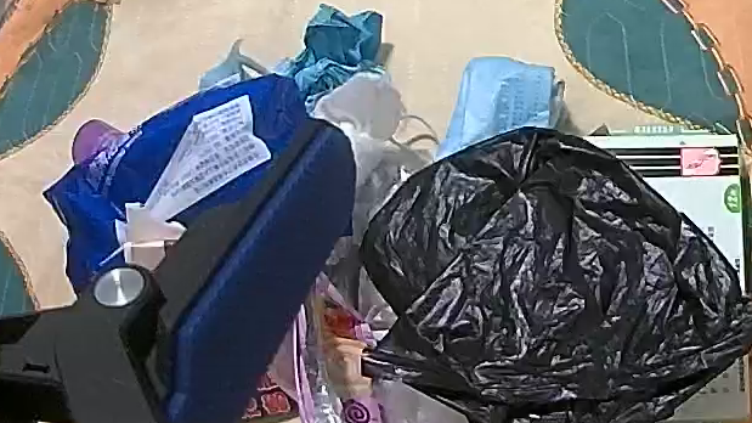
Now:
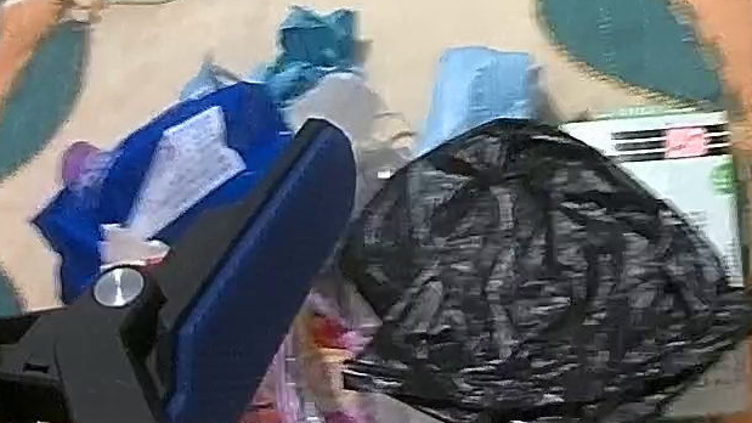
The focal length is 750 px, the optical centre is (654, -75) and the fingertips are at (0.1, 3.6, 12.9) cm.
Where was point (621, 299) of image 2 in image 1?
[636, 305]
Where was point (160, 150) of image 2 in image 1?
[187, 134]
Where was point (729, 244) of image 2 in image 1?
[737, 260]
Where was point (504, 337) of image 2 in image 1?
[523, 334]
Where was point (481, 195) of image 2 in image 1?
[505, 198]
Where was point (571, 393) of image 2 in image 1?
[586, 390]
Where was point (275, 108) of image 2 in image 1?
[301, 103]
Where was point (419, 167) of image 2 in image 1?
[443, 168]
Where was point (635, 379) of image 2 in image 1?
[649, 380]
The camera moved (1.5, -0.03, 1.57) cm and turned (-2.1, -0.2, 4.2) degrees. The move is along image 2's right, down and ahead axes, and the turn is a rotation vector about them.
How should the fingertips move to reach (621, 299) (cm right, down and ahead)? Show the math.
Same point in image 1: (636, 305)
Lens distortion: too large to triangulate
Estimated depth ~ 22.4 cm
Right of the camera ~ -1.1 cm
Down from the camera ~ 12.3 cm
Offset = (right, down, depth) - fingertips = (-1.1, 12.3, 22.4) - (0.1, 3.6, 12.9) = (-1.2, 8.7, 9.5) cm
Would closing now pinch that exact spot? no
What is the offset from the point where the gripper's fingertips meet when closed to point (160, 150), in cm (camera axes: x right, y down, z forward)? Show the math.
Same point in image 1: (187, 134)
Lens distortion: too large to triangulate
Estimated depth ~ 25.1 cm
Right of the camera ~ -20.5 cm
Down from the camera ~ 9.3 cm
Offset = (right, down, depth) - fingertips = (-20.5, 9.3, 25.1) - (0.1, 3.6, 12.9) = (-20.6, 5.7, 12.2) cm
Would closing now pinch that exact spot? no
